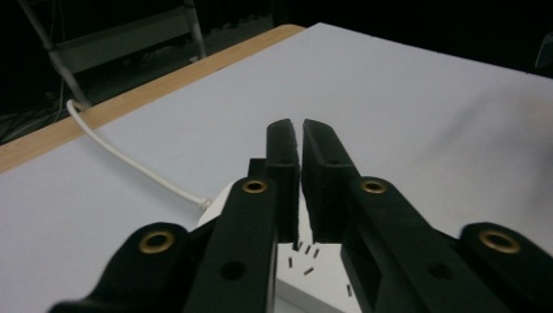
The distance from the camera to point [494, 94] is 38.3 centimetres.
Out of point [278, 288] and point [43, 47], the one further from the camera is point [43, 47].
Depth-wise, of point [82, 56] and point [484, 140], the nearer is point [484, 140].
The camera is separated from point [352, 60] by 47.8 centimetres.
From the viewpoint of this photo, point [145, 54] is 187.5 centimetres away.
